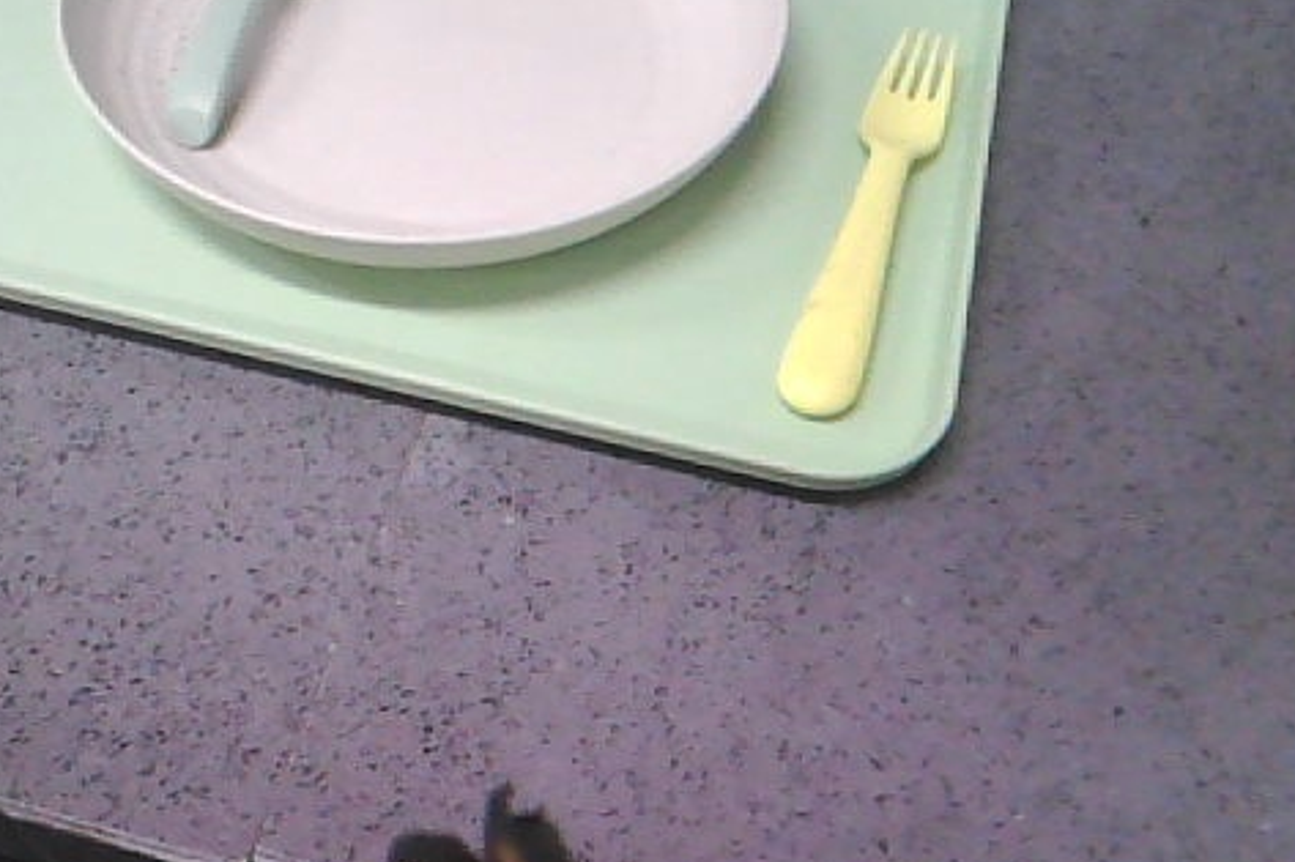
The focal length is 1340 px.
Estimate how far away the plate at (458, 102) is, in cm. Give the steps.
Actual span ≈ 19.5 cm
Edges: (91, 103), (757, 103)
Span in pixels = 757 - 91 = 666 px
Depth = focal length * actual span / span in pixels = 1340 * 19.5 / 666 = 39.2 cm
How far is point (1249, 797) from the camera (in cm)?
31.1
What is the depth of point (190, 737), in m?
0.317
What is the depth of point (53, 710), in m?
0.320
